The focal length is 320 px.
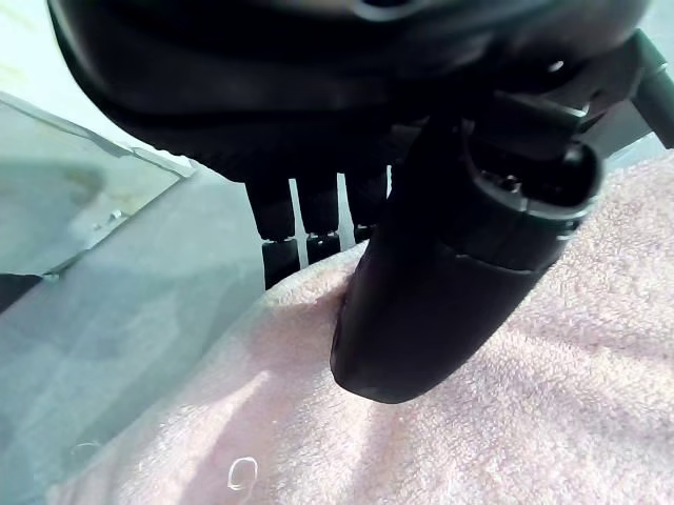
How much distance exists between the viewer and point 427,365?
73 mm

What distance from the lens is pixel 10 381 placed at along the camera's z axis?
277mm

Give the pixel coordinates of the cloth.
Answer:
(506, 420)

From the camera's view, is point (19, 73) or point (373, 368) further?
point (19, 73)

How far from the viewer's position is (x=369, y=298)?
69 millimetres

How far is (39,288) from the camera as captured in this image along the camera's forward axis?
27.0cm

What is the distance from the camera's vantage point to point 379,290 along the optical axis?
0.066 metres

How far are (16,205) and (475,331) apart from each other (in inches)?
10.10

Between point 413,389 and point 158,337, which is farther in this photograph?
point 158,337

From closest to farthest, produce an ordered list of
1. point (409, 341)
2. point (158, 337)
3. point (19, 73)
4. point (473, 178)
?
point (473, 178) < point (409, 341) < point (19, 73) < point (158, 337)

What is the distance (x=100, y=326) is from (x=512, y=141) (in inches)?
12.22

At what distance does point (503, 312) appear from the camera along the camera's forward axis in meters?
0.064

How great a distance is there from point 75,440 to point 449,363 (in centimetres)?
33.1

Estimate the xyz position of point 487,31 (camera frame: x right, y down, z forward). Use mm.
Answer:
(18, -32, 43)

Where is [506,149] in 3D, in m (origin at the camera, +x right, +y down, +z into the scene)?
(0.024, -0.018, 0.050)

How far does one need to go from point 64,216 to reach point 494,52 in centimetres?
27.0

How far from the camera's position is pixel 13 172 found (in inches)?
6.33

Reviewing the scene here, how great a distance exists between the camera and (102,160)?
0.186 meters
